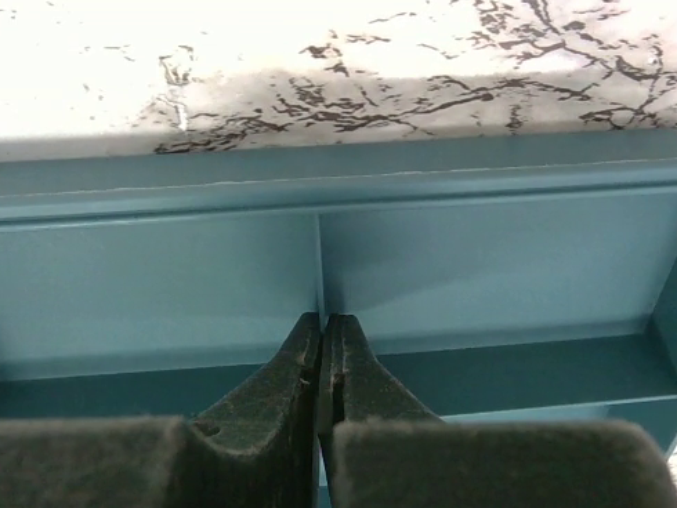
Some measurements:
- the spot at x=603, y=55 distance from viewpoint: 11.8 centimetres
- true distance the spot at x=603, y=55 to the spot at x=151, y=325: 13.5 centimetres
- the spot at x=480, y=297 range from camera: 15.9 centimetres
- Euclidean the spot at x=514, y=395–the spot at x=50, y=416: 13.6 centimetres
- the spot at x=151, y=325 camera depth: 15.7 centimetres
